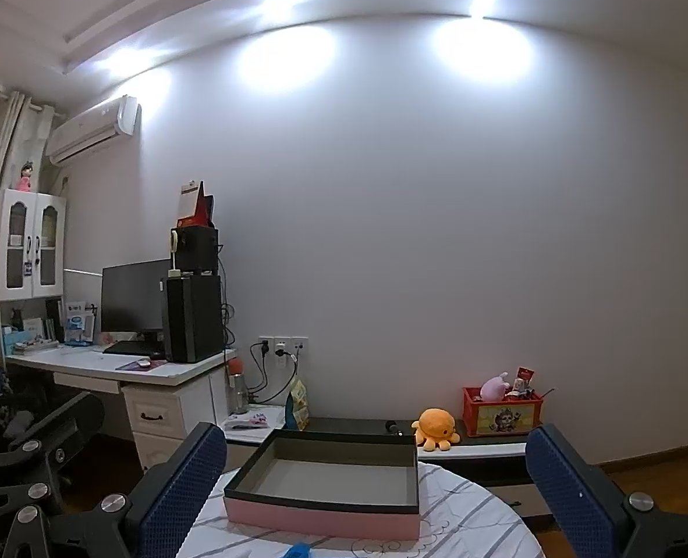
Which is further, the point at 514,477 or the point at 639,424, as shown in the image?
the point at 639,424

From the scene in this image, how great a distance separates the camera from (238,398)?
61.15 inches

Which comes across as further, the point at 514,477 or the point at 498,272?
the point at 498,272

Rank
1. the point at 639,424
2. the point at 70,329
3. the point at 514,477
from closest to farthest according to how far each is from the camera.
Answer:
1. the point at 514,477
2. the point at 639,424
3. the point at 70,329

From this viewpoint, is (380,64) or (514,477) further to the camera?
(380,64)

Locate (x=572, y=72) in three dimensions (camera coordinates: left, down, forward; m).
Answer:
(-1.208, -1.208, 1.449)

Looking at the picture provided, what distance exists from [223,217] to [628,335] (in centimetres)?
214.0

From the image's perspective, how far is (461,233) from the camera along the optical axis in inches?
60.54

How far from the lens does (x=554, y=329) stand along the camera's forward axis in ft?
4.781

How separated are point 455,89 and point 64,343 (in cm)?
276.8

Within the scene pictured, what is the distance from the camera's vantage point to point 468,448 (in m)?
1.197

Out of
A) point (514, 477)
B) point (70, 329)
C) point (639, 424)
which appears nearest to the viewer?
point (514, 477)

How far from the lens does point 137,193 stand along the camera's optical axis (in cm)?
183.2

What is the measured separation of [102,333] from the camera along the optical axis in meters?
1.822

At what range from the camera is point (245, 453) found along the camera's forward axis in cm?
126.7

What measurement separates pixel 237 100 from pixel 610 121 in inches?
79.48

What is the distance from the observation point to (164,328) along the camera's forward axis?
4.569 ft

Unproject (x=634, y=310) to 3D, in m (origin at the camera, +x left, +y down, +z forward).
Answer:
(-1.468, 0.107, 1.382)

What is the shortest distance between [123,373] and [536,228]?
1891 mm

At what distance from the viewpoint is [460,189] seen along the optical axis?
1543mm

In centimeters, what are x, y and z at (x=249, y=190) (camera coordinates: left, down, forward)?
(46.7, -44.1, 170.2)

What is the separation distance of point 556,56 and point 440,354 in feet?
5.867
